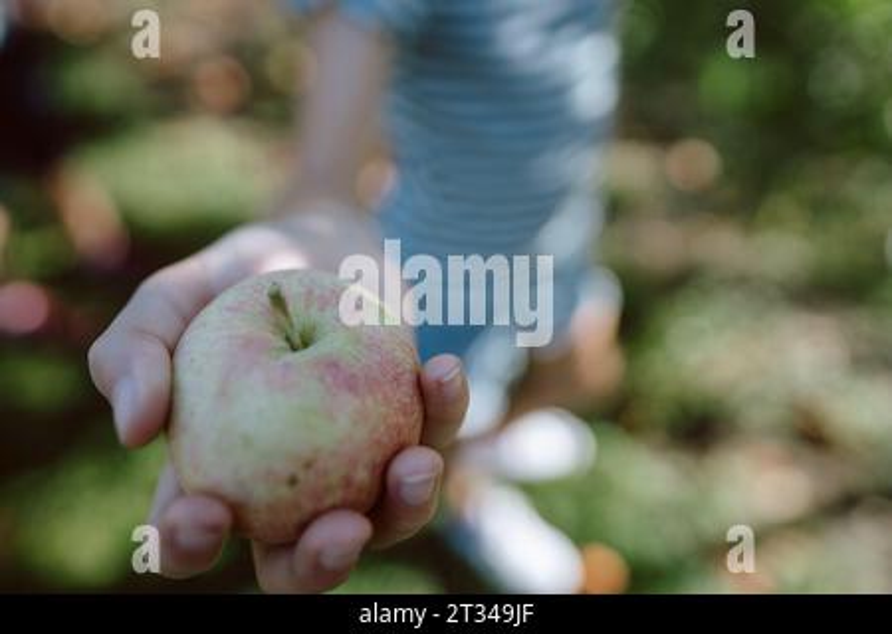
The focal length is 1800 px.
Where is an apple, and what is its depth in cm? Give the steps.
Position in the image: (290, 403)
Endpoints: (238, 529), (341, 280)
Size in the image = √((341 − 238)² + (529 − 280)²) = 269 px
Actual size ≈ 7.4 cm
Depth = focal length × actual size ÷ size in the image = 1800 × 7.4 ÷ 269 = 49.5 cm
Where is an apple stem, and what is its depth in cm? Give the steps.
Position in the image: (284, 316)
Endpoints: (272, 284), (298, 349)
Size in the image = √((298 − 272)² + (349 − 284)²) = 70 px
Actual size ≈ 2.0 cm
Depth = focal length × actual size ÷ size in the image = 1800 × 2.0 ÷ 70 = 51.4 cm
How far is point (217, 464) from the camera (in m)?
0.485
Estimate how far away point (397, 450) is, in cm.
50.2
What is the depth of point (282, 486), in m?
0.487
